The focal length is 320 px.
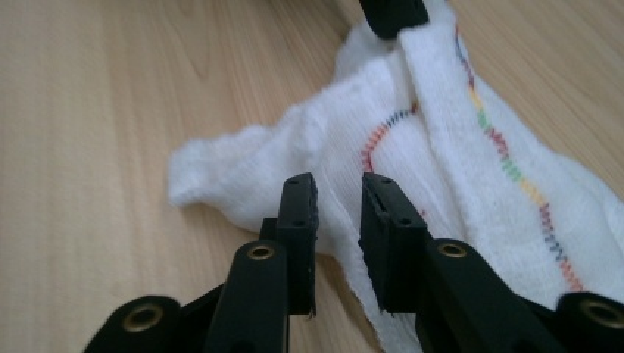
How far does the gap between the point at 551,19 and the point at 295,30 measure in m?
0.199

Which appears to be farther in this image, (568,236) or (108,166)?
(108,166)

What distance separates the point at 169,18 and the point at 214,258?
0.451 ft

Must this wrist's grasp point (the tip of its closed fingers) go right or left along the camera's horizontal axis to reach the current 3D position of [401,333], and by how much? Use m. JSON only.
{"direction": "right", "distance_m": 0.018}

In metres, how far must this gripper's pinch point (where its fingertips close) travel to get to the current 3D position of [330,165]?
0.017

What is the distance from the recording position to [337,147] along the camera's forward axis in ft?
0.327

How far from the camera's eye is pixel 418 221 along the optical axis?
7.0cm

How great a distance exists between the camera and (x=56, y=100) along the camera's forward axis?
142mm

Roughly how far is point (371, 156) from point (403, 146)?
0.010 metres

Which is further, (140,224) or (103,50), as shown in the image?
(103,50)

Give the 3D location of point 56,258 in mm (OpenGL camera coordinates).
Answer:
(-91, -29, -113)

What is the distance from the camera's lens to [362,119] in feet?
0.370

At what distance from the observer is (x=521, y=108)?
18.9 centimetres

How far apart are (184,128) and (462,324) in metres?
0.133

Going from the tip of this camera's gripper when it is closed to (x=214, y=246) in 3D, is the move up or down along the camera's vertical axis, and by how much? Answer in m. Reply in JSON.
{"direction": "down", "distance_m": 0.021}

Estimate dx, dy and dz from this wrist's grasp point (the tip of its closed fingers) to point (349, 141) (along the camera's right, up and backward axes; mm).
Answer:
(3, 17, 13)

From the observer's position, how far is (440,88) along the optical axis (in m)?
0.108

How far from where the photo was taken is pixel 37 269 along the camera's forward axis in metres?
0.111

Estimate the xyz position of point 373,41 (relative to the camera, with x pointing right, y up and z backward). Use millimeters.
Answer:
(29, 63, -150)

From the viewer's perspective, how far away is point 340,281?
12.5cm

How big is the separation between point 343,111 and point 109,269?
0.100 m

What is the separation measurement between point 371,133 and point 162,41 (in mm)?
131

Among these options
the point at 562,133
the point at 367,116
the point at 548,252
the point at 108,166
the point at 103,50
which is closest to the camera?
the point at 548,252

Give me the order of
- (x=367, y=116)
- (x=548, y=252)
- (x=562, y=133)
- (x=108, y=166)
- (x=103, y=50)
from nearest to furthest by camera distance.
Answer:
(x=548, y=252) < (x=367, y=116) < (x=108, y=166) < (x=103, y=50) < (x=562, y=133)

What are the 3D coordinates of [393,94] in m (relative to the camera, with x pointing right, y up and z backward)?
(0.028, 0.028, -0.109)

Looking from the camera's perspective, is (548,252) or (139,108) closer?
(548,252)

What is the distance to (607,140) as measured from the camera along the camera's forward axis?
0.616 ft
